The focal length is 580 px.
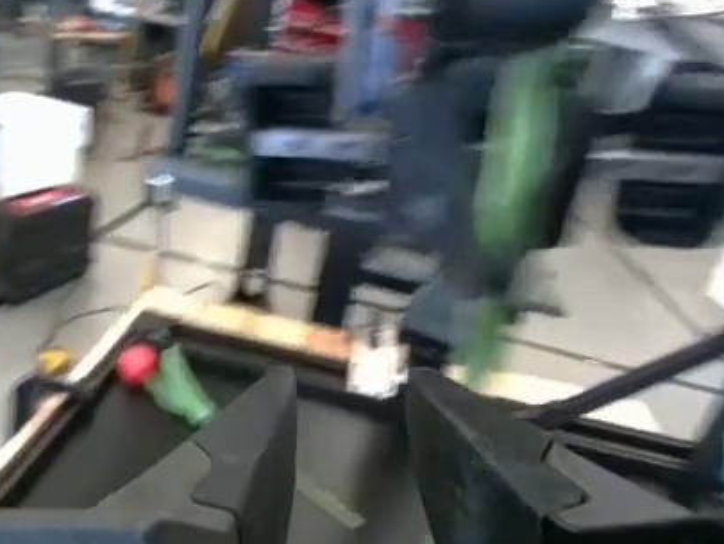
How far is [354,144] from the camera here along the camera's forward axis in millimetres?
223

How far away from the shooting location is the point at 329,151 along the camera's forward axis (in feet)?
0.738

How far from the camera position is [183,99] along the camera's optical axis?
1028mm

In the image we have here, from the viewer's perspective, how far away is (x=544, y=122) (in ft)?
0.619

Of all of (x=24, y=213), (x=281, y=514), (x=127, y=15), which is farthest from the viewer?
(x=127, y=15)

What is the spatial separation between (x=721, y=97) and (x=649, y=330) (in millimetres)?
3769

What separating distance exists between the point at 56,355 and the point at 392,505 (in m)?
1.756

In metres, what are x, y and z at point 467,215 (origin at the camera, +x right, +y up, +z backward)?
(0.032, 0.017, -0.183)

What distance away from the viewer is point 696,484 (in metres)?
0.740

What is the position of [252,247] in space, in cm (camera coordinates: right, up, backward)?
(-47.4, 10.3, -247.3)

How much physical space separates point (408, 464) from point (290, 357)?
0.212 meters

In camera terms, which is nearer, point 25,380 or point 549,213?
point 549,213

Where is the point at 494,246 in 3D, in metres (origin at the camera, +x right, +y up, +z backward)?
(0.036, 0.007, -0.167)

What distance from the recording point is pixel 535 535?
2.41 inches

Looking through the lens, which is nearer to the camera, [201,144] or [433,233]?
[433,233]

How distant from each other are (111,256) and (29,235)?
0.655 meters

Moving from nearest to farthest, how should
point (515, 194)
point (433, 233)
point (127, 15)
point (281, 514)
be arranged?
point (281, 514)
point (515, 194)
point (433, 233)
point (127, 15)

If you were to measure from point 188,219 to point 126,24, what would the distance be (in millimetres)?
2458

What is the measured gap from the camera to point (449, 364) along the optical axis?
70.3 cm

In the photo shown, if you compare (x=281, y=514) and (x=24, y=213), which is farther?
(x=24, y=213)

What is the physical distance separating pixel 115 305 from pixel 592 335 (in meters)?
2.526

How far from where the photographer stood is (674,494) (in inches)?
28.15

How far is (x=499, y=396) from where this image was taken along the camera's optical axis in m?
0.787
